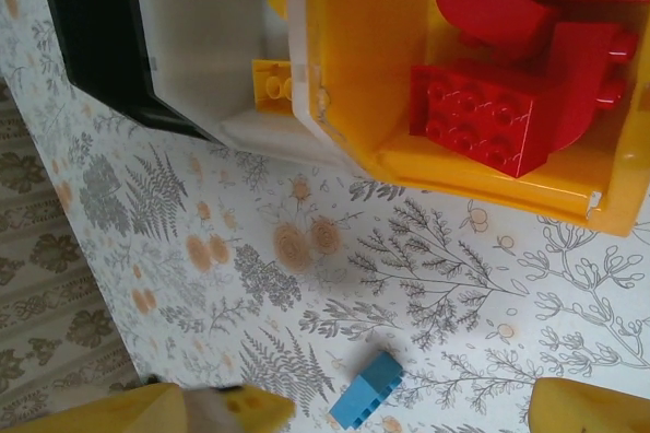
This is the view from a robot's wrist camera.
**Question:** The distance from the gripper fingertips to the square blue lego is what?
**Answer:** About 21.5 cm.

